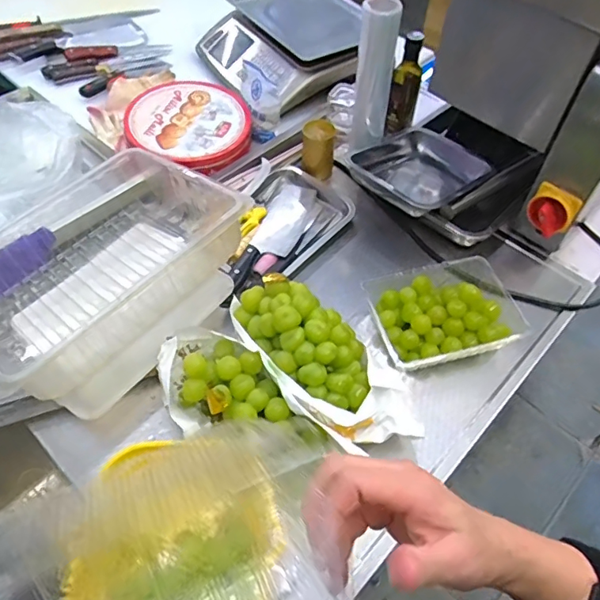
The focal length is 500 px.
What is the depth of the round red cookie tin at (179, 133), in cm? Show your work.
Edges: (123, 127), (252, 127)
Physical size ≈ 24.1 cm
Size in the image = 252 - 123 = 129 px
Distance = focal length × physical size / size in the image = 500 × 24.1 / 129 = 93.4 cm
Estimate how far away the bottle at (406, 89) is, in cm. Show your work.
Edges: (414, 31), (398, 132)
Physical size ≈ 19.3 cm
Size in the image = √((414 - 398)² + (132 - 31)²) = 102 px
Distance = focal length × physical size / size in the image = 500 × 19.3 / 102 = 94.6 cm
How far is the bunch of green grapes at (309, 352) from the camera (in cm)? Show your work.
Edges: (244, 290), (367, 395)
Physical size ≈ 20.5 cm
Size in the image = √((367 - 244)² + (395 - 290)²) = 162 px
Distance = focal length × physical size / size in the image = 500 × 20.5 / 162 = 63.3 cm
